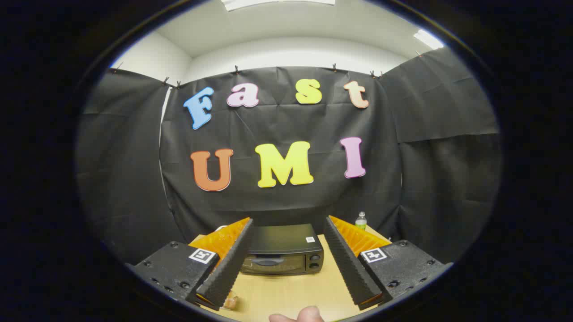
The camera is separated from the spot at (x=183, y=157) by 81 cm.
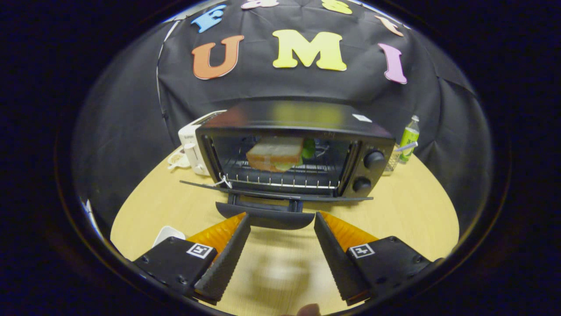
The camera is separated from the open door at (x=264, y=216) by 16 cm.
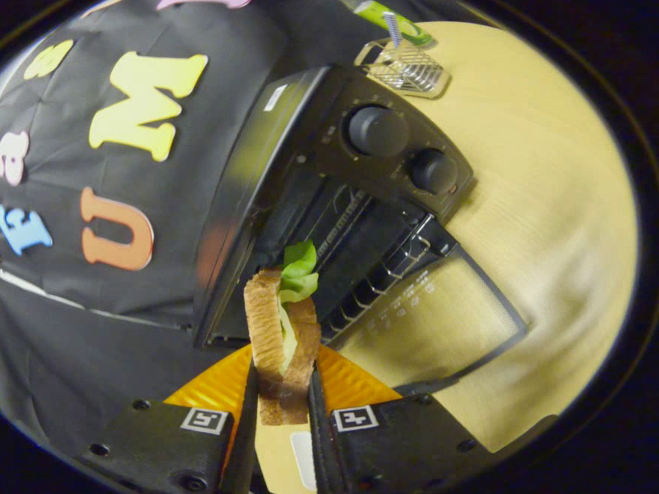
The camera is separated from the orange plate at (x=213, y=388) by 8 cm.
